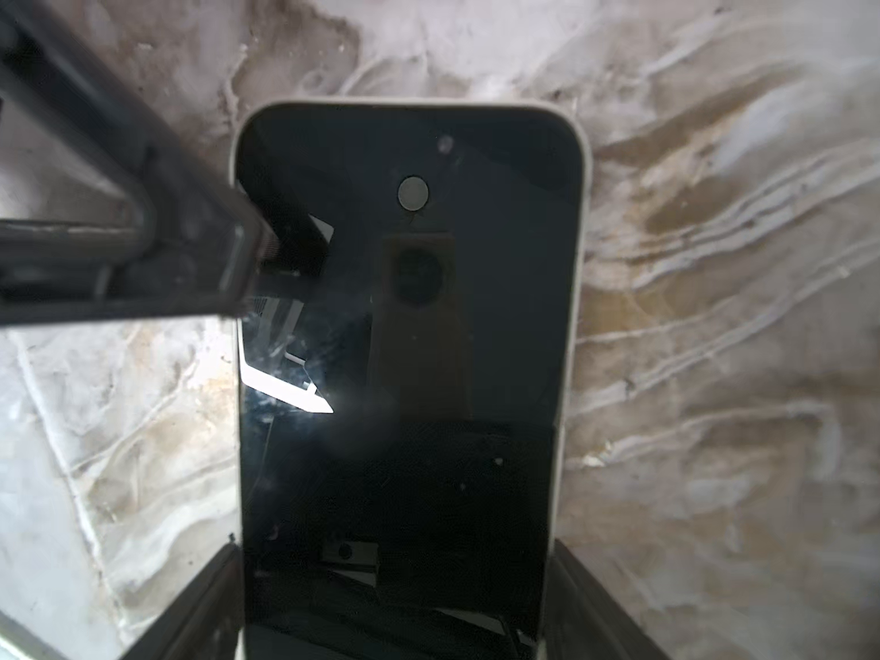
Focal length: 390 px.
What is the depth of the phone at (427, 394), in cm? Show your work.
Physical span: about 8.3 cm
Edges: (241, 394), (564, 394)
Span in pixels = 564 - 241 = 323 px
Distance = focal length * physical span / span in pixels = 390 * 8.3 / 323 = 10.0 cm
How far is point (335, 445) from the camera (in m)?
0.101
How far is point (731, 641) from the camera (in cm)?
9.1
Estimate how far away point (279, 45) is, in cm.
10.0
